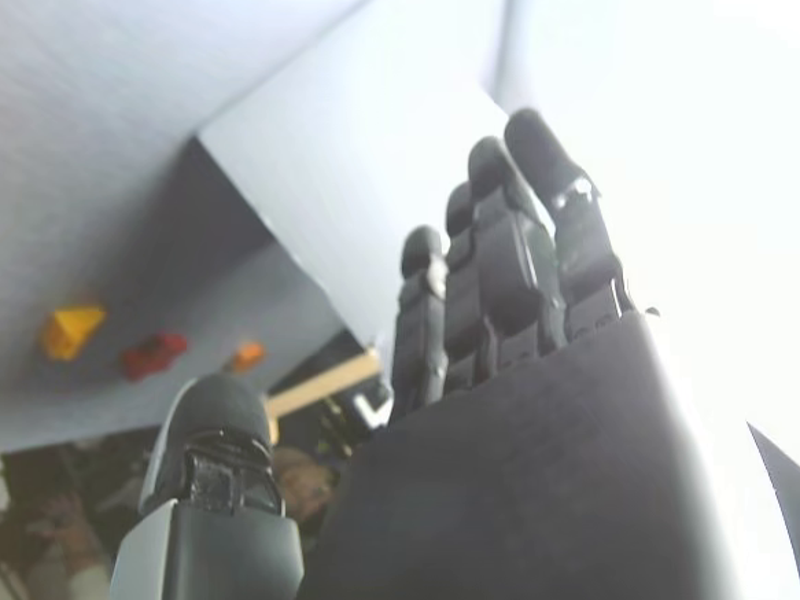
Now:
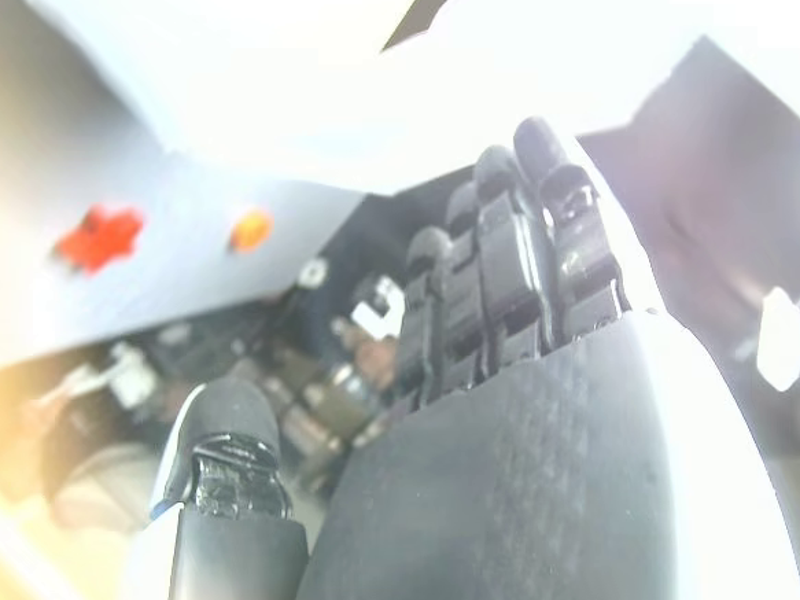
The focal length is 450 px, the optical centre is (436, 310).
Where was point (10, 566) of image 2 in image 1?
out of view
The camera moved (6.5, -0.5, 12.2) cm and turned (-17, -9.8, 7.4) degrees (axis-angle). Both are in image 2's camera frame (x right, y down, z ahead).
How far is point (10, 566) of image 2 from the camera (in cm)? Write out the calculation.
In image 1: out of view, so can't triangulate
Depth ≈ 45.5 cm
